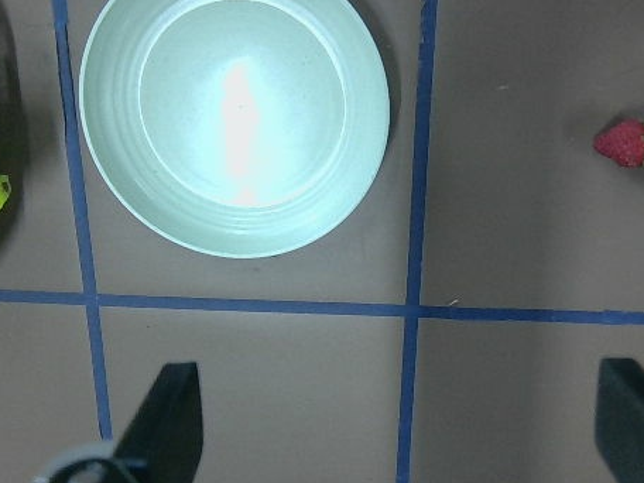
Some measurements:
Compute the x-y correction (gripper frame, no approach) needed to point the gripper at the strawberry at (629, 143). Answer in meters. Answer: right by 0.155 meters, up by 0.029 meters
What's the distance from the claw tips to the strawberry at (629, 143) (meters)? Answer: 0.307 meters
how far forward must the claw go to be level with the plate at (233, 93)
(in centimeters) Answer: 28.8 centimeters
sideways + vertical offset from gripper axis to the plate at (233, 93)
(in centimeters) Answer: left by 9.4 centimeters, up by 5.8 centimeters
